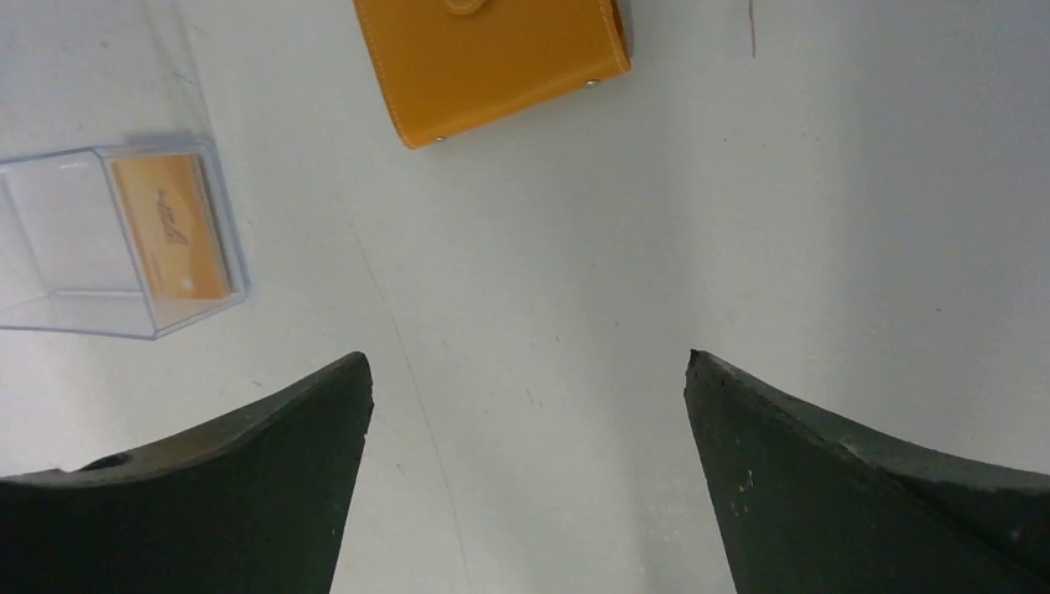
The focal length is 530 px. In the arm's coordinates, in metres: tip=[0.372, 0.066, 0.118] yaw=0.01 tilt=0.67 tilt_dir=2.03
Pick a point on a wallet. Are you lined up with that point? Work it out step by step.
Wallet: at (476, 58)
Where the gripper would land if lowered straight down: (604, 275)
Error right in the image ≈ -0.051 m
Error up in the image ≈ 0.091 m
Image right, in the arm's axes = (cos(yaw), sin(yaw)) = (cos(0.01), sin(0.01)) = (1.000, 0.010)
Image up, in the arm's axes = (-sin(yaw), cos(yaw)) = (-0.010, 1.000)
Move = error right × image right + error up × image up = -0.051 × (1.000, 0.010) + 0.091 × (-0.010, 1.000) = (-0.052, 0.090) m
Goal = tip + move = (0.372, 0.066) + (-0.052, 0.090) = (0.320, 0.156) m
Distance to move = √((-0.052)² + 0.090²) = 0.104 m
Lined up (within 0.02 m)? 0.104 ≥ 0.02, so no
